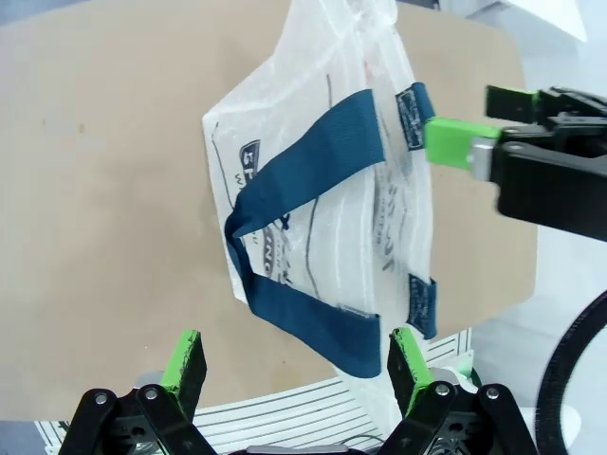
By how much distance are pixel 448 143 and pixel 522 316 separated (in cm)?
148.2

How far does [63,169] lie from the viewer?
1.160 feet

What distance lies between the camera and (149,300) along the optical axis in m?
0.41

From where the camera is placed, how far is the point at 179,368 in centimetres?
10.6

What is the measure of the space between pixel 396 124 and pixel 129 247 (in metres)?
0.35

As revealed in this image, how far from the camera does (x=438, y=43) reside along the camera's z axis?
1.661ft

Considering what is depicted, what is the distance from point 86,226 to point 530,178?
443 mm

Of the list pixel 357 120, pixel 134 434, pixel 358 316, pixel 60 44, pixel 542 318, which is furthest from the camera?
pixel 542 318

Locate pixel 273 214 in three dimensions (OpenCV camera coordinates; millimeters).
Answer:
(-21, -13, 246)

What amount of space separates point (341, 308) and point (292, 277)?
57 mm

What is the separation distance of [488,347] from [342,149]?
167.5 centimetres

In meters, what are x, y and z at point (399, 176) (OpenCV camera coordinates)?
(0.053, -0.030, 0.181)

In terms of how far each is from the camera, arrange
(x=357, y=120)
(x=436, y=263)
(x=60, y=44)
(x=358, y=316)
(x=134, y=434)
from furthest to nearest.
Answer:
(x=436, y=263)
(x=60, y=44)
(x=358, y=316)
(x=357, y=120)
(x=134, y=434)

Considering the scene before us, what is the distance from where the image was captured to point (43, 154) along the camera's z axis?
0.34 meters

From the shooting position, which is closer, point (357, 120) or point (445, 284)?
point (357, 120)

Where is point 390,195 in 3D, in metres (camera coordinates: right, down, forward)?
(0.048, -0.020, 0.184)

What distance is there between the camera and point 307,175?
0.20m

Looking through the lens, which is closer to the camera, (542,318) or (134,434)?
(134,434)

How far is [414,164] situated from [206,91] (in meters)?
0.32

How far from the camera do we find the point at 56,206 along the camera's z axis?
35.5cm

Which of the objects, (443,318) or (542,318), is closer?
(443,318)

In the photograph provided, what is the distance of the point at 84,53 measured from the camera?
0.34 meters

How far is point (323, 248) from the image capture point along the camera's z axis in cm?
19.8
